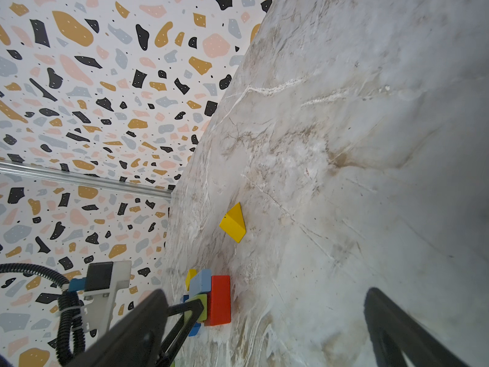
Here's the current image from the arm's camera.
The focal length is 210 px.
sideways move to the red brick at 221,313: 6.2 cm left.
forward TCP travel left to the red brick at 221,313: 12.1 cm.
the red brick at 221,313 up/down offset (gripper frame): 19.9 cm down.
